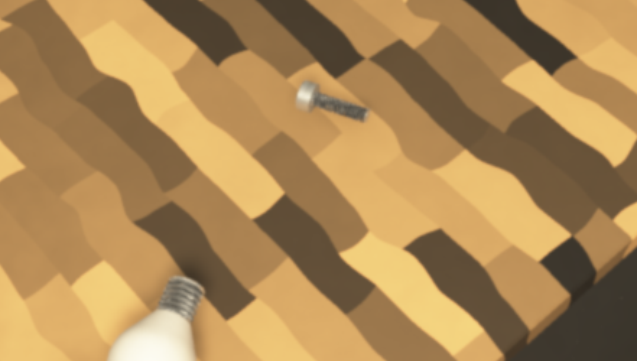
The depth at the bulb located at (158, 351) is 713mm.
As far as I can tell, the spot at (33, 38) is 909mm from the camera.
The distance from the camera to the bolt located at (328, 103) is 851mm.
The real-world distance between the bolt located at (328, 103) and the bulb located at (158, 351) is approximately 238mm.
The camera sees the spot at (182, 6) at a depth of 921mm.
From the viewpoint of this photo, the spot at (393, 283) is 791mm away.
The depth at the spot at (68, 113) is 872mm.
